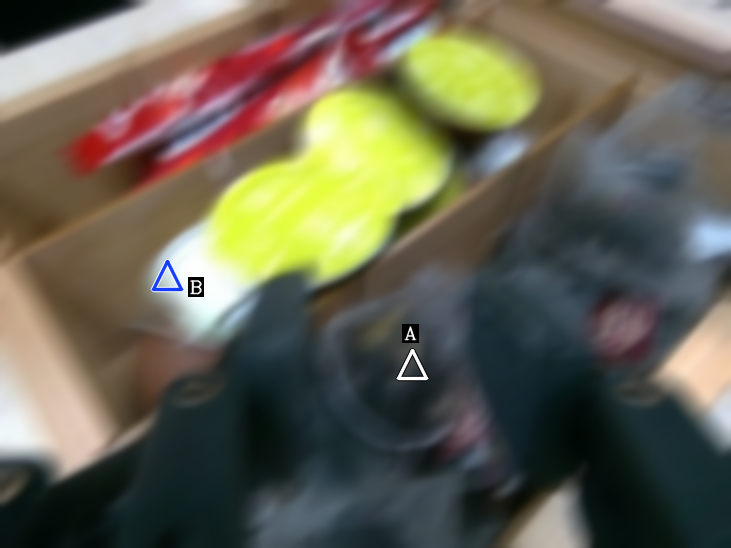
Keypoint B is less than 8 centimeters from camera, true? no
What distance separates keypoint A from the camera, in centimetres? approx. 12.9 centimeters
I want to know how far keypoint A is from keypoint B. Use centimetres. approx. 8.6 centimeters
